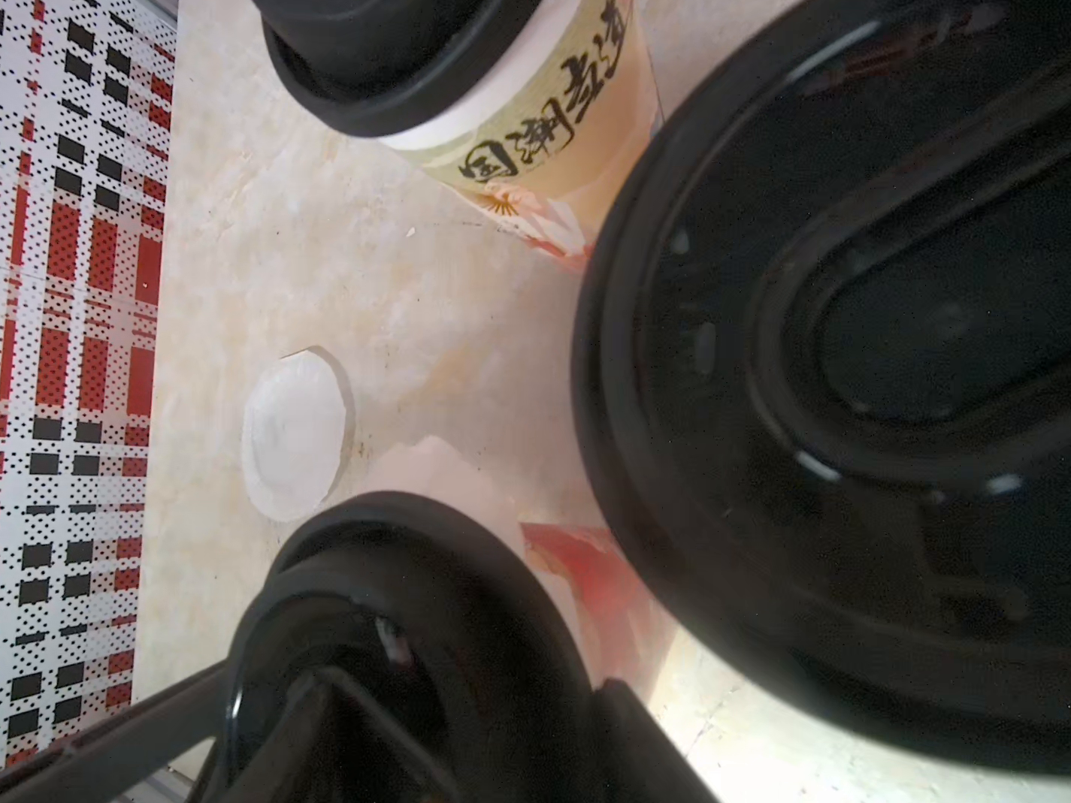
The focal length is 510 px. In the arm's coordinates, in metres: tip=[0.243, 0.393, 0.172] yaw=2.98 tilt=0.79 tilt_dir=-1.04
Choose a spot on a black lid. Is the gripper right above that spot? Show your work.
Black lid: at (378, 61)
Going straight down, the gripper lands at: (464, 728)
Gap right in the picture ≈ -0.015 m
Gap up in the picture ≈ 0.126 m
Picture right, in the arm's axes = (cos(yaw), sin(yaw)) = (cos(2.98), sin(2.98)) = (-0.987, 0.161)
Picture up, in the arm's axes = (-sin(yaw), cos(yaw)) = (-0.161, -0.987)
Move = gap right · picture right + gap up · picture up = -0.015 · (-0.987, 0.161) + 0.126 · (-0.161, -0.987) = (-0.005, -0.127) m
Target = tip + move = (0.243, 0.393) + (-0.005, -0.127) = (0.238, 0.266) m
Distance to move = √((-0.005)² + (-0.127)²) = 0.127 m
Lined up (within 0.02 m)? 0.127 ≥ 0.02, so no
